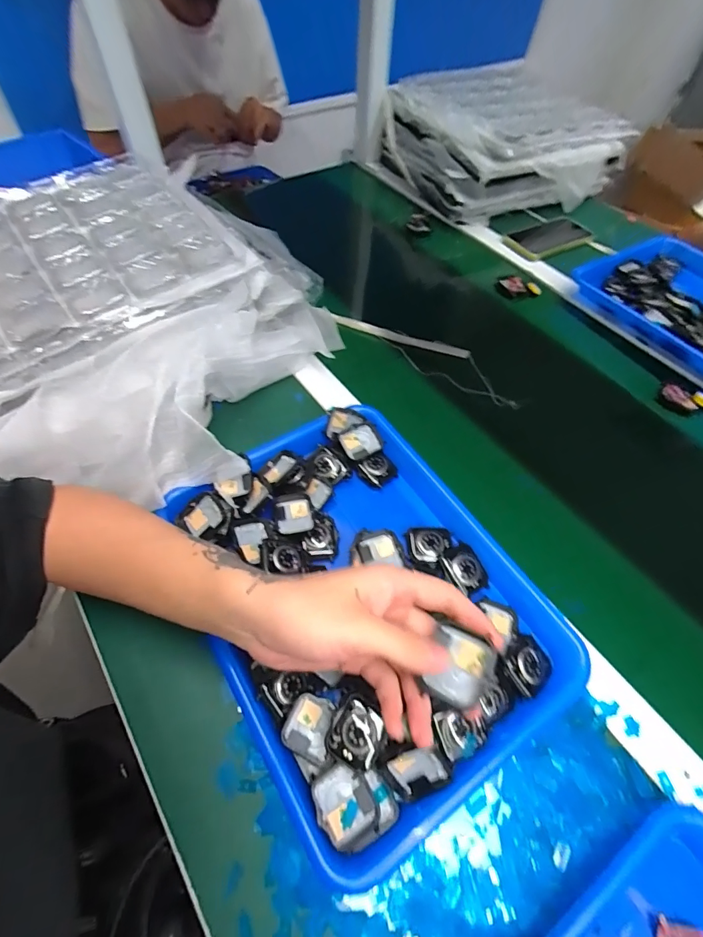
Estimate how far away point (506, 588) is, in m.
0.35
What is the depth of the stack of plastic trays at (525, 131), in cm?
79.9
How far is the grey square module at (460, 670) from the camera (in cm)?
25.1
